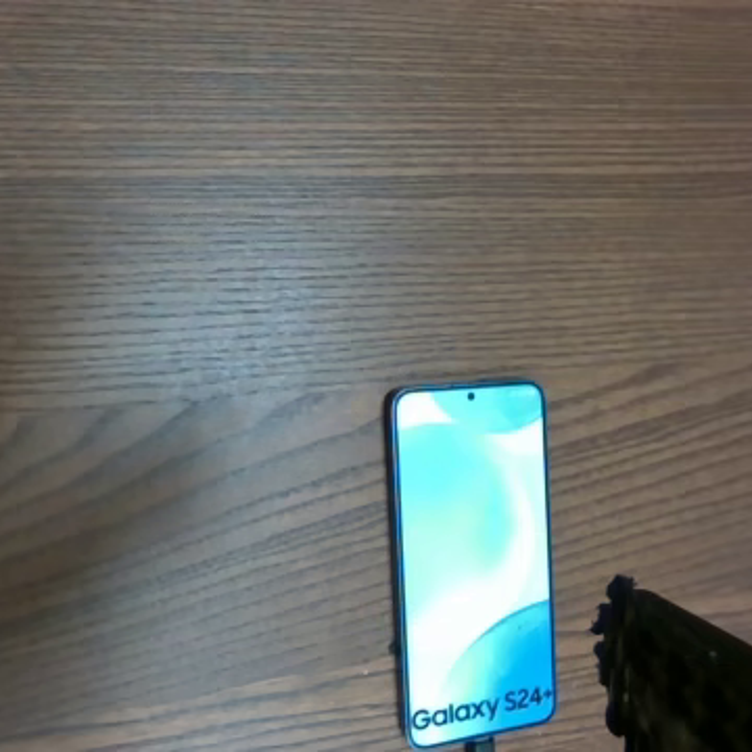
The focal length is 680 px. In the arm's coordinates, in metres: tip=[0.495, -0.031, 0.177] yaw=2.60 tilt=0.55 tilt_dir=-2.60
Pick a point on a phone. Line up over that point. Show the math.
Phone: at (466, 448)
Going straight down, the gripper lands at: (158, 469)
Offset right in the picture ≈ 0.132 m
Offset up in the picture ≈ 0.007 m
Picture right, in the arm's axes = (cos(yaw), sin(yaw)) = (cos(2.60), sin(2.60)) = (-0.857, 0.516)
Picture up, in the arm's axes = (-sin(yaw), cos(yaw)) = (-0.516, -0.857)
Move = offset right × picture right + offset up × picture up = 0.132 × (-0.857, 0.516) + 0.007 × (-0.516, -0.857) = (-0.117, 0.062) m
New position = tip + move = (0.495, -0.031) + (-0.117, 0.062) = (0.378, 0.031) m
Length of the move = √((-0.117)² + 0.062²) = 0.132 m
Lined up before moving (within 0.02 m)? 0.132 ≥ 0.02, so no
